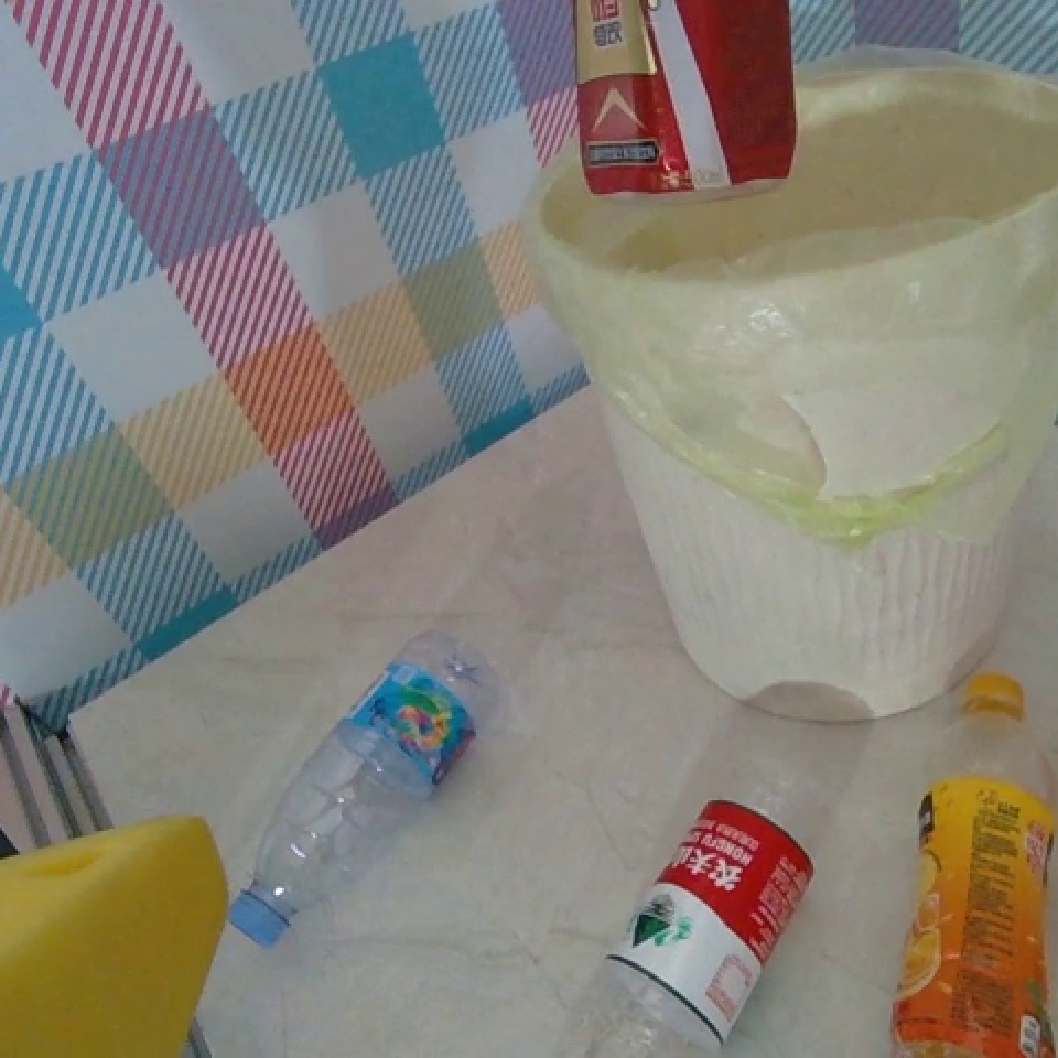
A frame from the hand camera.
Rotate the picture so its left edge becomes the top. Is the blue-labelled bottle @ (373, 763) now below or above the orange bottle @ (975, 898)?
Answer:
above
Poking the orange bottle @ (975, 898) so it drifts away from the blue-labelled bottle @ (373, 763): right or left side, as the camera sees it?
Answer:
left
